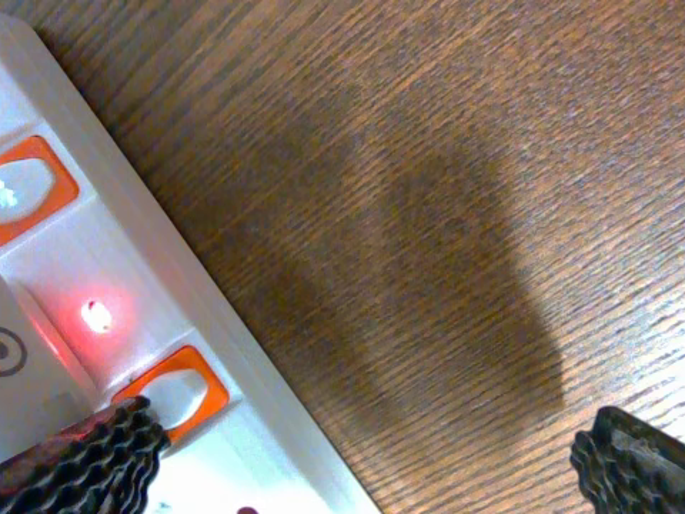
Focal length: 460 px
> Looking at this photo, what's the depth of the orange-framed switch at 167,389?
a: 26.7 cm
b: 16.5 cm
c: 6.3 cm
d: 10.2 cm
d
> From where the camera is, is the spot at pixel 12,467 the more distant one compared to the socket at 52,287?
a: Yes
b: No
b
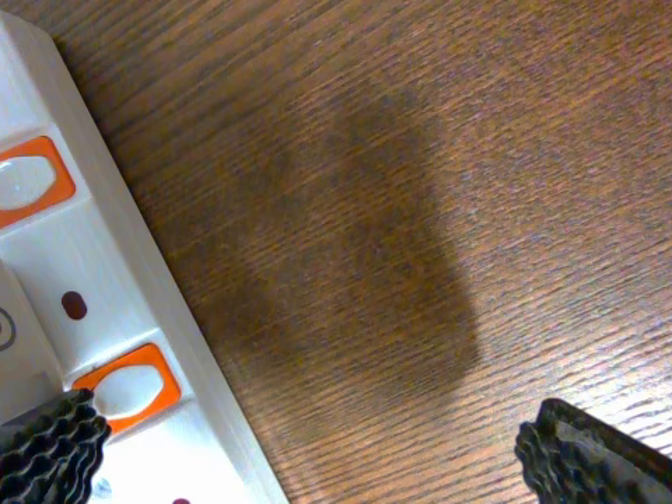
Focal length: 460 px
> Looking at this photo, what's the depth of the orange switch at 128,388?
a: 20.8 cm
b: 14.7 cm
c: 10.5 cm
c
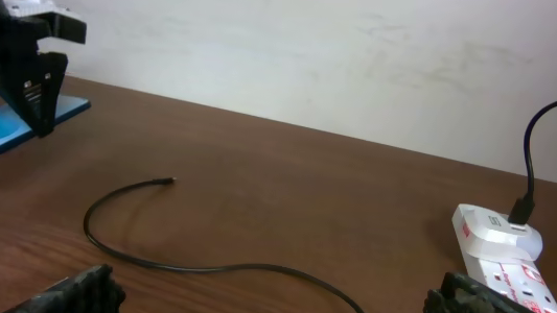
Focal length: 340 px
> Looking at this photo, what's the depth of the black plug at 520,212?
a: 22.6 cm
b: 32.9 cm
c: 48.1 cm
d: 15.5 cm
b
